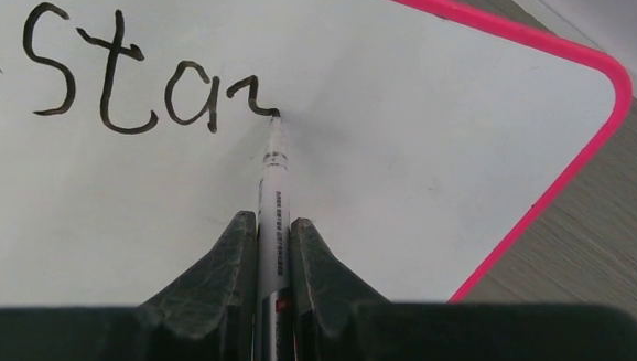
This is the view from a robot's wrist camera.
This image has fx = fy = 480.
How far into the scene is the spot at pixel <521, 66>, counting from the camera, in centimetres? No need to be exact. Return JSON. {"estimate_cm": 18}
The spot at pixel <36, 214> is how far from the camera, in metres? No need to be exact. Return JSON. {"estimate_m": 0.22}
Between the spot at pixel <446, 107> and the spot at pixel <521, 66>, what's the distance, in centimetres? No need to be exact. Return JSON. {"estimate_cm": 3}
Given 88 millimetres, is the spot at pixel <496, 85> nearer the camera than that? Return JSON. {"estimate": false}
